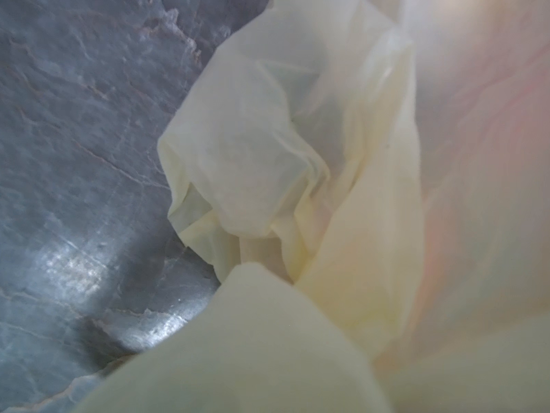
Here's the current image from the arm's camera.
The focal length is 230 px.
Work out how far the point at column 221, row 30 is from the camera's viewpoint. Answer in millimetres. Use a full sentence. Answer: The picture puts the point at column 221, row 30 at a depth of 116mm.
Give me the range from the camera to the point at column 16, row 134. Answer in millimetres. Use a full sentence. Answer: In this image, the depth of the point at column 16, row 134 is roughly 88mm.
Distance of the point at column 57, row 178 from camera < 140mm? Reply YES or NO. Answer: YES
How far is the point at column 152, row 45 from me, looking through this camera? Answer in millimetres. Use a full sentence. Answer: The distance between the lens and the point at column 152, row 45 is 104mm.
what is distance of the point at column 163, row 235 to the camera
Answer in millimetres. Use a full sentence. Answer: The estimated depth of the point at column 163, row 235 from the camera is 113mm.
I'd like the distance from the camera to the point at column 154, row 116. Answer in millimetres. Use a full sentence. Answer: Along the camera's viewing axis, the point at column 154, row 116 is 107mm out.
distance from camera to the point at column 43, row 273? Answer in millimetres. Use a full sentence. Answer: Along the camera's viewing axis, the point at column 43, row 273 is 95mm out.
